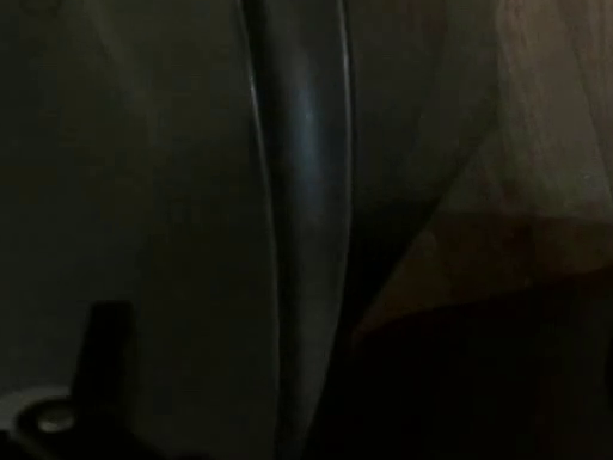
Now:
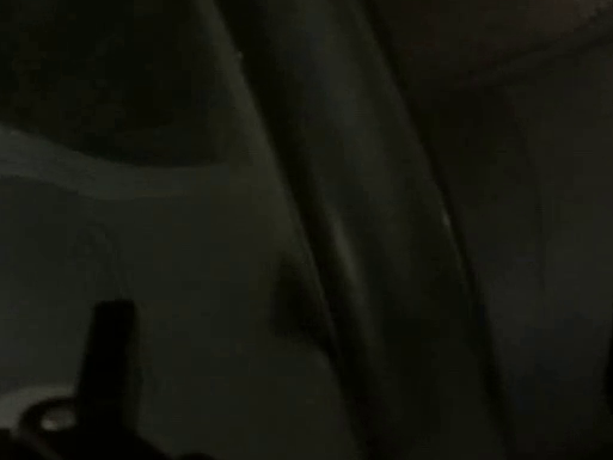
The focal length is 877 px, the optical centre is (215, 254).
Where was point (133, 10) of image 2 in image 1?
out of view
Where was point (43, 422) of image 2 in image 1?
on the gripper
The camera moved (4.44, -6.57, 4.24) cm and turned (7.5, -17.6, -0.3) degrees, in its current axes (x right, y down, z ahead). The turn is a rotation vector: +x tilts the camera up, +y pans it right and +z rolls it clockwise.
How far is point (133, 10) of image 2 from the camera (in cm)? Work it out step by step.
Match in image 1: out of view, so can't triangulate
Estimated depth ≈ 18.7 cm
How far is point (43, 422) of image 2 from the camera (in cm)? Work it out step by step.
Match in image 1: it moves with the camera, so can't triangulate
Estimated depth ≈ 11.3 cm
